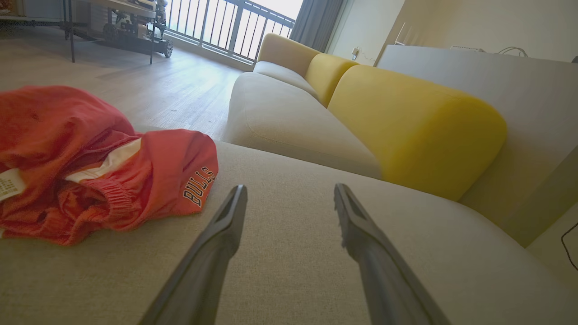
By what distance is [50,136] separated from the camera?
0.190m

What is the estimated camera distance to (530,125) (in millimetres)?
715

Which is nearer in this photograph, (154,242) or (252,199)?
(154,242)

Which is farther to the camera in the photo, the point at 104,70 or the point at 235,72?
the point at 235,72

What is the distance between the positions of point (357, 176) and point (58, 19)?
295.8 cm

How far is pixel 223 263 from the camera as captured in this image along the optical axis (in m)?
0.076

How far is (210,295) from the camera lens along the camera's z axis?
64 mm

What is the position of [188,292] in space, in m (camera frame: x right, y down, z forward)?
(-0.027, 0.033, 0.059)

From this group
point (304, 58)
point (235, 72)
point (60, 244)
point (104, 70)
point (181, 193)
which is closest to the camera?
point (60, 244)

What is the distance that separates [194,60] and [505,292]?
356.4 centimetres

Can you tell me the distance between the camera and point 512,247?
53.3cm

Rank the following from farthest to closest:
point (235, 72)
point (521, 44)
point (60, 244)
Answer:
point (235, 72) > point (521, 44) > point (60, 244)

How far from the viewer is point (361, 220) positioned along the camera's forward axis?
0.080 meters

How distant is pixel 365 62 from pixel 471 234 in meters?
1.987

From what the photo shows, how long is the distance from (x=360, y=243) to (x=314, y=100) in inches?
57.09

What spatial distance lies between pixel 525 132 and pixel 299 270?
96.7 cm

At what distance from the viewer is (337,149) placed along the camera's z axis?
31.14 inches

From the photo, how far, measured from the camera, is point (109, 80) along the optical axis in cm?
147.6

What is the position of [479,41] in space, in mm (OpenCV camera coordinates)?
(1155, -794, 1274)

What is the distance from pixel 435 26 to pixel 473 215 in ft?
5.703

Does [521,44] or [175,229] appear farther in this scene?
[521,44]

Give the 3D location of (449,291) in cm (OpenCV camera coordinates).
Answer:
(23.1, 17.2, 30.8)

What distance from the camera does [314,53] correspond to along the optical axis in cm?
269.6
